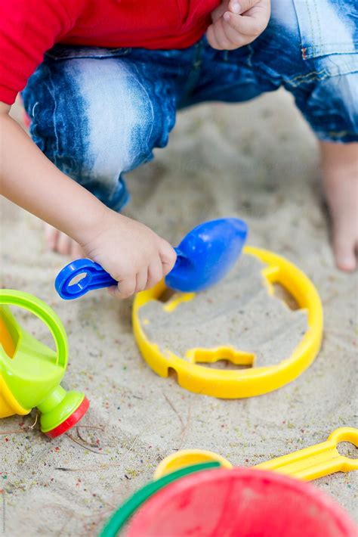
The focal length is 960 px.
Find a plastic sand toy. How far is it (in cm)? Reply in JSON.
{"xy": [245, 376], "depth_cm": 87.2}
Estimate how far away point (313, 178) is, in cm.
113.0
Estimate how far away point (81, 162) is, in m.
0.91
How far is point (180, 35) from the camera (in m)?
0.92
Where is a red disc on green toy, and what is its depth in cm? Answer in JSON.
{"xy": [69, 420], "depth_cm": 82.0}
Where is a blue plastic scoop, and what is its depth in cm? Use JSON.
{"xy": [188, 266], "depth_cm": 90.7}
